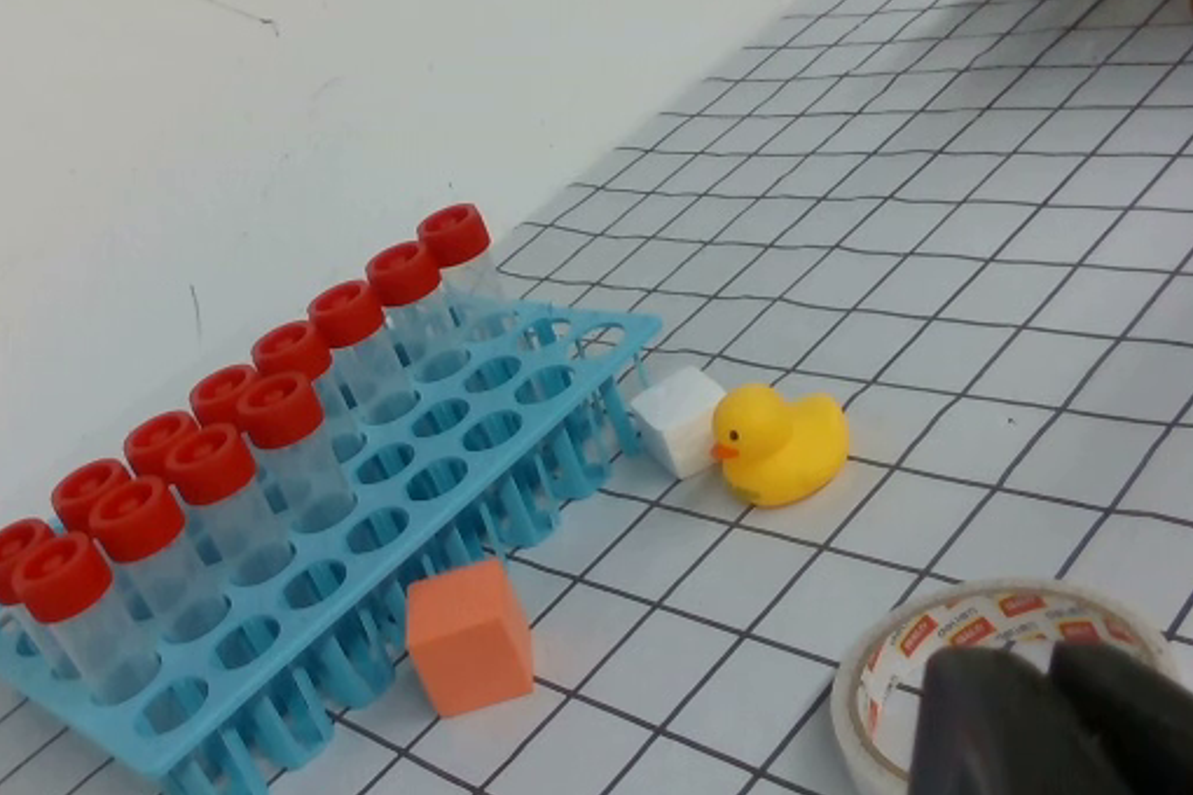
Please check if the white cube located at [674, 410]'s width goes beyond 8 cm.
No

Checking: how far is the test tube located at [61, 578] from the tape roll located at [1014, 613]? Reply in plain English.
Somewhere around 29.4 cm.

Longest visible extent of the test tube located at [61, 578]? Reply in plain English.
Roughly 6.0 cm at its longest.

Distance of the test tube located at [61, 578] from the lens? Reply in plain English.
46.0 cm, roughly.

